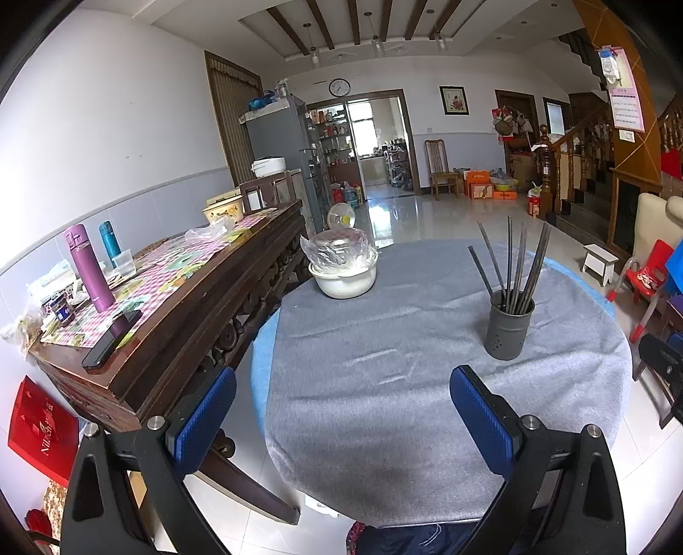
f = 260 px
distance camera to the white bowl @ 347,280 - 24.7 inches
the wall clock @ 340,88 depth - 138.9 inches
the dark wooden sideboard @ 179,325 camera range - 14.6 inches
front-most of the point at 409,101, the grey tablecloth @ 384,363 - the grey tablecloth @ 384,363
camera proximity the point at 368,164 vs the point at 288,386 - the point at 288,386
